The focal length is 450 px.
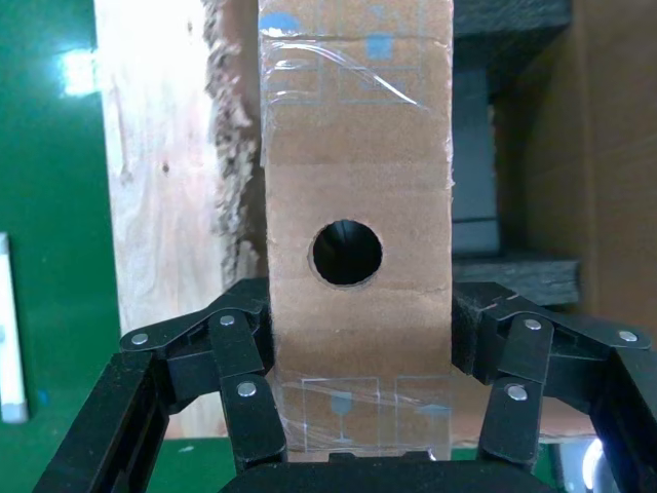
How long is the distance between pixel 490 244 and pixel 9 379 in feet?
1.913

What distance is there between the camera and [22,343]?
1.746ft

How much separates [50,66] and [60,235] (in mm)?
189

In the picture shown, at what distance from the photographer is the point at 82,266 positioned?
1.691 feet

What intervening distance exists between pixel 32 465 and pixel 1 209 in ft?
1.058

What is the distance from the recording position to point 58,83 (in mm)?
492

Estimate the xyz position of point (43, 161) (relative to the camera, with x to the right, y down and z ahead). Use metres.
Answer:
(-0.326, -0.097, 0.505)

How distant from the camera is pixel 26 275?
0.522 metres

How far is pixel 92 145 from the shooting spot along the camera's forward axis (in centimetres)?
49.6

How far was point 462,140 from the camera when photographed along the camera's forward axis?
466mm

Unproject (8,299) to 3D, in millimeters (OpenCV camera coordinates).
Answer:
(-379, 63, 520)

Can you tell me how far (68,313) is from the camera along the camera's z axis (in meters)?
0.523

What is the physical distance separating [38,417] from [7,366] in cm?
7.5

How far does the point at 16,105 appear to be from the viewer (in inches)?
19.69

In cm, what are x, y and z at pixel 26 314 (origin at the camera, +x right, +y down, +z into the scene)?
(-36.3, 8.2, 52.7)

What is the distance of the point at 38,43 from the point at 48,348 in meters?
0.351

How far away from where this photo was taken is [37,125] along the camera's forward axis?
0.501 meters

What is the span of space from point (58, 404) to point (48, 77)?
385 millimetres
